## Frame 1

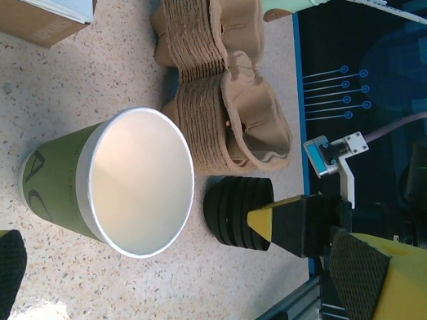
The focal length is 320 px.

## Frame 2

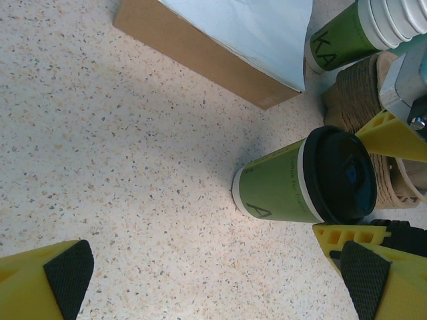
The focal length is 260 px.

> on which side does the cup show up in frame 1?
left
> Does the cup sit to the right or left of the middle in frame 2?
right
